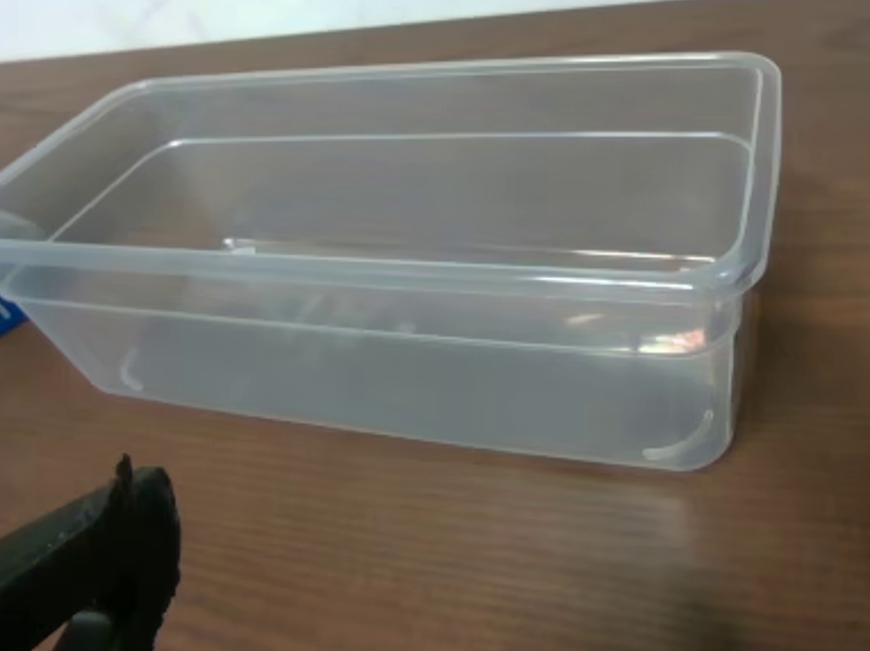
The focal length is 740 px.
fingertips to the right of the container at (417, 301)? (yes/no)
Yes.
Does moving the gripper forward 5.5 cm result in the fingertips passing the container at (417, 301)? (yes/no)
No.
